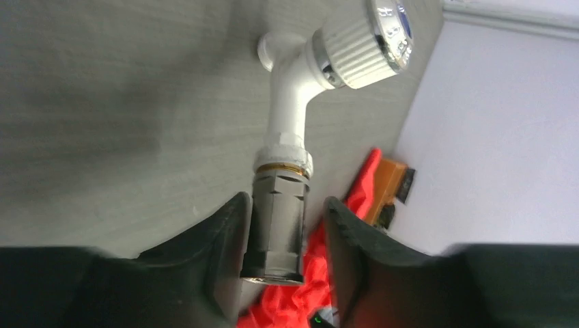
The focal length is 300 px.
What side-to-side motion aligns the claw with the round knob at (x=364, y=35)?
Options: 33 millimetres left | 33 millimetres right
33 millimetres right
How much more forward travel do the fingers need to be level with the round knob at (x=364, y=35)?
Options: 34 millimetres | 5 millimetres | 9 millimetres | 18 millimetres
34 millimetres
